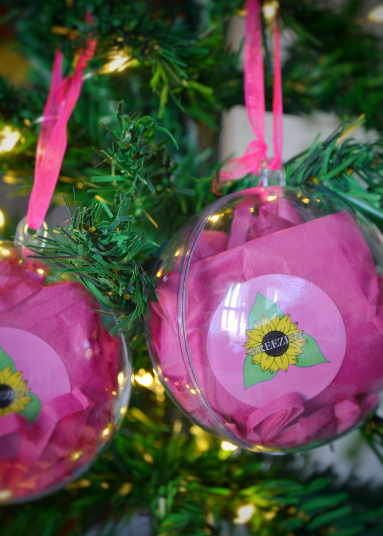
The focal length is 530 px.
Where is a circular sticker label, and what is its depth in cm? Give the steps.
Position in the image: (276, 339)
Edges: (209, 354), (344, 324)
Size in the image = √((344 − 209)² + (354 − 324)²) = 138 px
True size ≈ 3.8 cm
Depth = focal length × true size ÷ size in the image = 530 × 3.8 ÷ 138 = 14.6 cm
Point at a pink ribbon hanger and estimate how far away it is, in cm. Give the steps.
Position in the image: (56, 130)
Edges: (31, 227), (86, 13)
Size in the image = √((86 − 31)² + (227 − 13)²) = 221 px
True size ≈ 8.0 cm
Depth = focal length × true size ÷ size in the image = 530 × 8.0 ÷ 221 = 19.2 cm
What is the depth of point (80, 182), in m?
0.239
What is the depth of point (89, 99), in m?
0.274
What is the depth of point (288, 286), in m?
0.147
